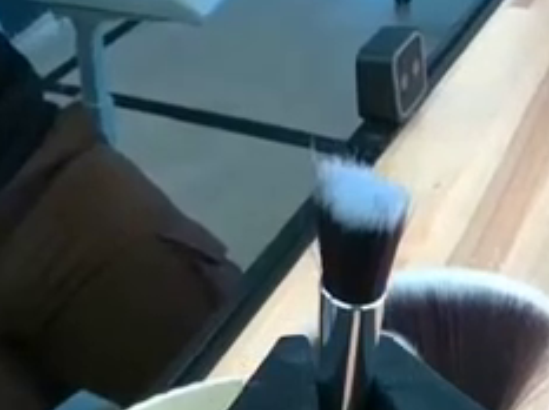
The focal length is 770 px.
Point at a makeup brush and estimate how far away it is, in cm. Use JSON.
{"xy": [477, 321], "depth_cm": 19.7}
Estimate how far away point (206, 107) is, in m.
2.206
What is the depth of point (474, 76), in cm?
53.0
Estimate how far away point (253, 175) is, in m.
1.906
